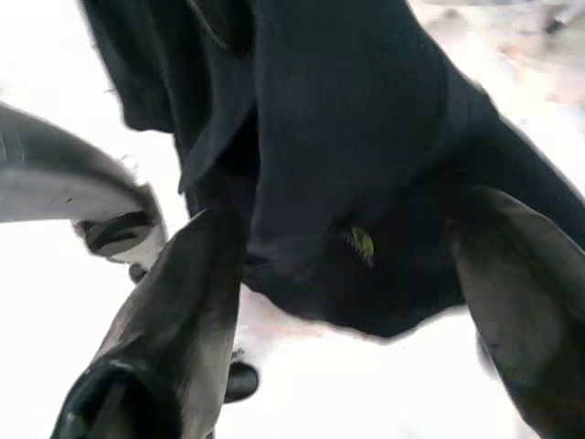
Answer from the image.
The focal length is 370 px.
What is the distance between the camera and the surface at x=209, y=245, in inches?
2.8 in
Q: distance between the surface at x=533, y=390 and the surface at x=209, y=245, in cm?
6.3 cm
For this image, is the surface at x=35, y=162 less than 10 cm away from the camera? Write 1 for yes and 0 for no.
0
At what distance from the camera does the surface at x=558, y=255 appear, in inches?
2.6 in
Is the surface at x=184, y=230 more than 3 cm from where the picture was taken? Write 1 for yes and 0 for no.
1
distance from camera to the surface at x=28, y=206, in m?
0.308 m
